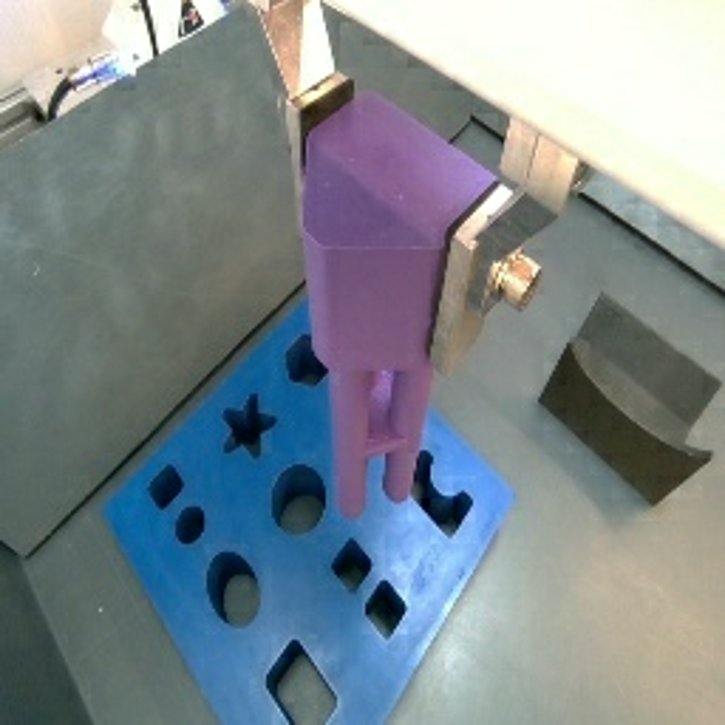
Prompt: Find the distance between the point at x=437, y=361 and the camera.
Response: It's about 5.9 inches away.

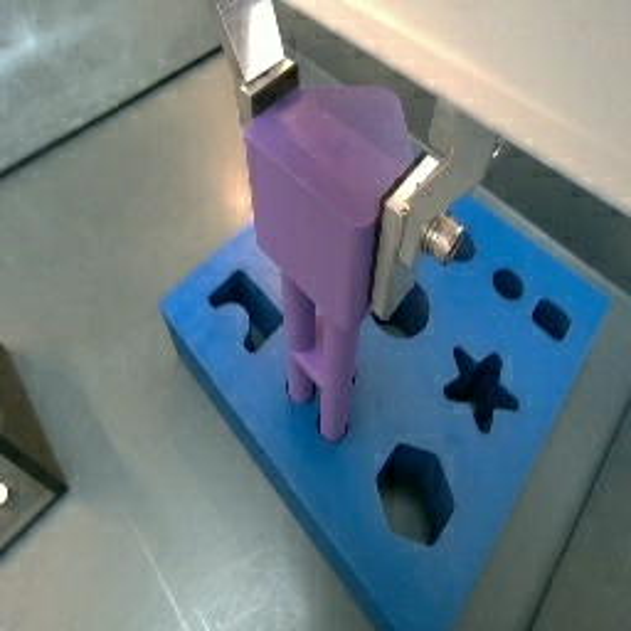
Prompt: Find the distance between the point at x=385, y=585 and the camera.
Response: It's about 7.6 inches away.

